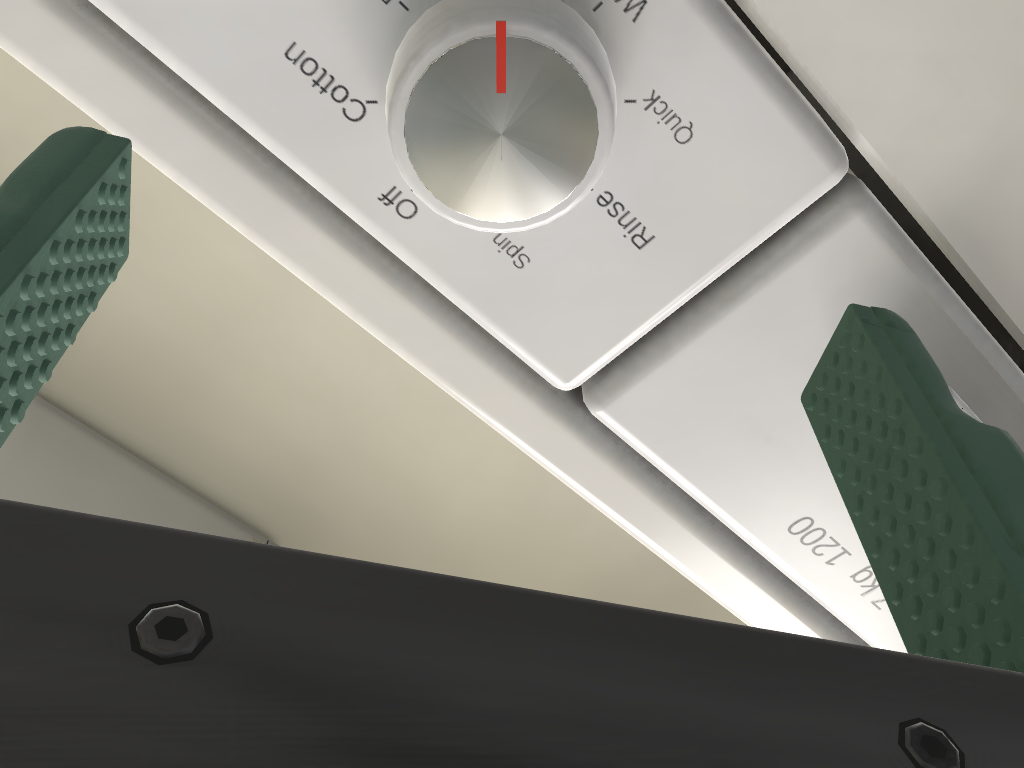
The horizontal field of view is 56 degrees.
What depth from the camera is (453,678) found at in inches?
2.38

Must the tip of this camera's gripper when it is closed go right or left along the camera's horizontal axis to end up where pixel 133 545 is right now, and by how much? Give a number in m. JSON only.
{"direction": "left", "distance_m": 0.022}

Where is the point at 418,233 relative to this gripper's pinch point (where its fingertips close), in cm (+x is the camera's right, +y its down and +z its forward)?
(-2.1, -2.1, 9.0)

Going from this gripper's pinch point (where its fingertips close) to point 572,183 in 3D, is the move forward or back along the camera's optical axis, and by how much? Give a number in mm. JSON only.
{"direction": "forward", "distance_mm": 61}

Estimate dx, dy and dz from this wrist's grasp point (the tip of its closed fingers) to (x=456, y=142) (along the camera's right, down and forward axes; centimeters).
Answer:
(-0.9, -3.5, 5.5)

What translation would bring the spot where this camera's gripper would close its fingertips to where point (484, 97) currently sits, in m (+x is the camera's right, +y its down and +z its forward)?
(-0.003, -0.043, 0.049)

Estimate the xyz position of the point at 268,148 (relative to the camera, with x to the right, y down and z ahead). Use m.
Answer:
(-0.058, -0.056, 0.231)

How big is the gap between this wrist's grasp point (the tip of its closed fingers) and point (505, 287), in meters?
0.100

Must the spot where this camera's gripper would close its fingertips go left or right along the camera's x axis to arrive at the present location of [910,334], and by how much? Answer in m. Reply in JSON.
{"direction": "right", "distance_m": 0.064}

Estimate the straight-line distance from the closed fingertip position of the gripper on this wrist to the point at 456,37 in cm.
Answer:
6.9

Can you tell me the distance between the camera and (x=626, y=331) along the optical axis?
0.852 feet

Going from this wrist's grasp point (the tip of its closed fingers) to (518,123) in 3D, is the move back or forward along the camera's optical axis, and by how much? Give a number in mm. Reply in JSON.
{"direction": "forward", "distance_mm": 53}

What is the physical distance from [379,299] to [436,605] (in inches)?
7.74

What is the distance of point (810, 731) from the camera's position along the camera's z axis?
0.064m

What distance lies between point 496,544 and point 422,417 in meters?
0.196

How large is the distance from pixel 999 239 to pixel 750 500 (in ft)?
0.332

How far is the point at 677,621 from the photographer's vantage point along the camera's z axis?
0.227ft

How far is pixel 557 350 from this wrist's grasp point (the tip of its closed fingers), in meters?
0.113

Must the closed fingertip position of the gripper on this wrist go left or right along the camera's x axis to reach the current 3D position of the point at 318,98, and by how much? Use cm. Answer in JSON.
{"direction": "left", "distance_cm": 4.2}

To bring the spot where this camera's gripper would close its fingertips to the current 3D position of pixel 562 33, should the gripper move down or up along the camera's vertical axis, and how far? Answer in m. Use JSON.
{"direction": "up", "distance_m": 0.054}
